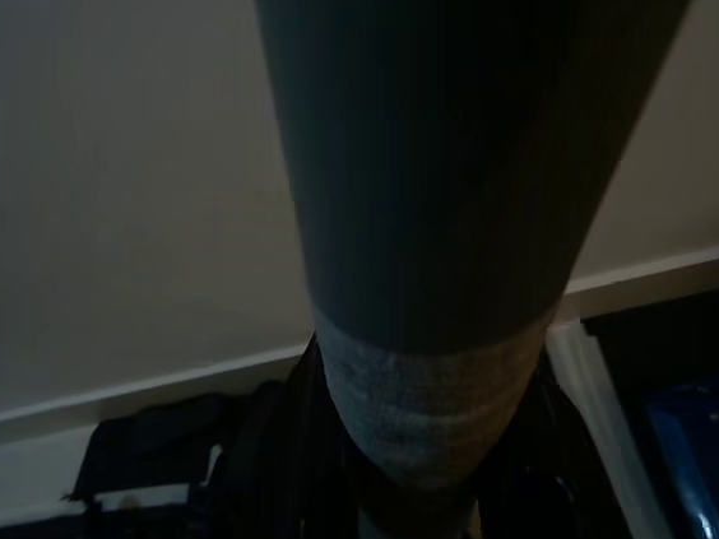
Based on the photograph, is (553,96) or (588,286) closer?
(553,96)

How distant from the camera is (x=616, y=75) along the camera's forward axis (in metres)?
0.041

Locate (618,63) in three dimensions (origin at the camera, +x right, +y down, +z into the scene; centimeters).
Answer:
(2.1, -1.6, 4.0)

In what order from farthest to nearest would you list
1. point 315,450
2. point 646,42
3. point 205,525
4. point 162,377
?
point 162,377, point 205,525, point 315,450, point 646,42

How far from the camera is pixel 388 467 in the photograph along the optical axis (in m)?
0.066

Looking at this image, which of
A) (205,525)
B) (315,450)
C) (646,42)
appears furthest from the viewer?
(205,525)

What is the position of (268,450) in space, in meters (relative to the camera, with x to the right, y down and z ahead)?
(-0.011, 0.023, 0.066)

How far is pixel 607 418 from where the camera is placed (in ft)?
2.348

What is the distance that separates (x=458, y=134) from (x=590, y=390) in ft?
2.610

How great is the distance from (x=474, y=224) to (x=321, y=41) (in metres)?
0.021

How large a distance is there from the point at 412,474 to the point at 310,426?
1.4 cm

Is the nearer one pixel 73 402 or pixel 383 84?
pixel 383 84

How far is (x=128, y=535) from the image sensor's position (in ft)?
2.576

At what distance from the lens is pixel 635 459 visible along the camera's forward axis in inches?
26.73

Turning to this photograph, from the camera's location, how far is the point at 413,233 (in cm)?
4.8

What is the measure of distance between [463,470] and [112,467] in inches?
38.96

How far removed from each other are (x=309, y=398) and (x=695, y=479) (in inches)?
29.29

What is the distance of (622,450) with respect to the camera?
2.259 feet

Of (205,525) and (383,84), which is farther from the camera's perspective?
(205,525)

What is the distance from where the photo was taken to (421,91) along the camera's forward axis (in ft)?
0.135

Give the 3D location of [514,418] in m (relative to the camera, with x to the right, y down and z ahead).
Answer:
(0.021, 0.020, 0.069)

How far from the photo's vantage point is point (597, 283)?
0.754 meters

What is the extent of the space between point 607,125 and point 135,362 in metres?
0.915
